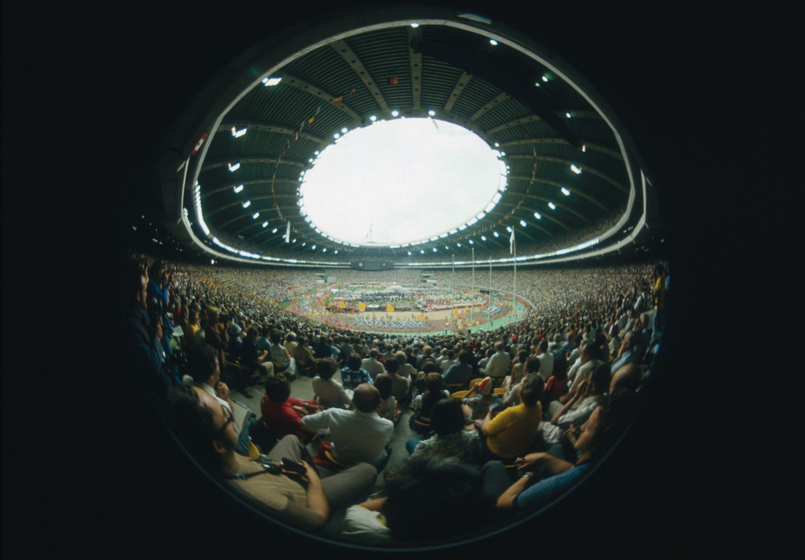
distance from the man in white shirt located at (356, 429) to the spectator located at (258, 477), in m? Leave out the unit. 0.59
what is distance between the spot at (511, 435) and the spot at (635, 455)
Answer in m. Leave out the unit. 0.66
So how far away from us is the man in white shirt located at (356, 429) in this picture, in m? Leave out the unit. 1.94
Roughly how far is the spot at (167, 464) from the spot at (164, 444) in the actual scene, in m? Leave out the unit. 0.09
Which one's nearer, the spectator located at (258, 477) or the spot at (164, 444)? spot at (164, 444)
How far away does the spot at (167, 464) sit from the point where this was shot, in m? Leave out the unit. 1.40
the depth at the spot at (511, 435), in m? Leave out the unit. 1.91
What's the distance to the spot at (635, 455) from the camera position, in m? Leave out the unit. 1.44
